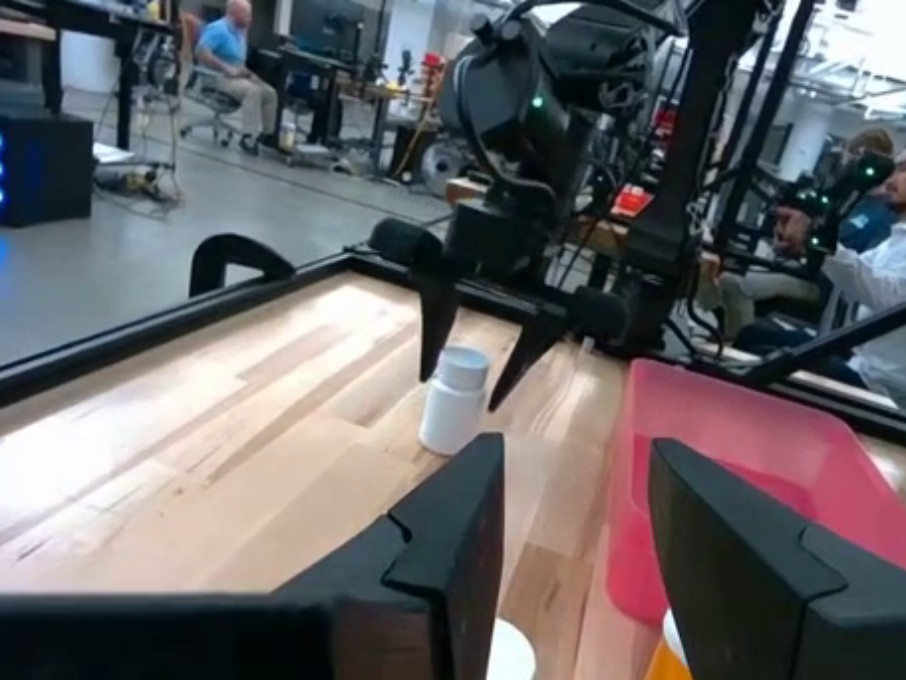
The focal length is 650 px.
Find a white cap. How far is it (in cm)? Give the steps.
Pixel: (463, 362)
Edge pixels: (439, 363), (488, 374)
Span in the image = sqrt((488 - 439)^2 + (374 - 363)^2) = 50 px
Physical span: about 3.5 cm
Distance = focal length * physical span / span in the image = 650 * 3.5 / 50 = 45.5 cm
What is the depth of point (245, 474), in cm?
39.0
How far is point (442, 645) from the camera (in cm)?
6.2
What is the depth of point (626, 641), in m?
0.339
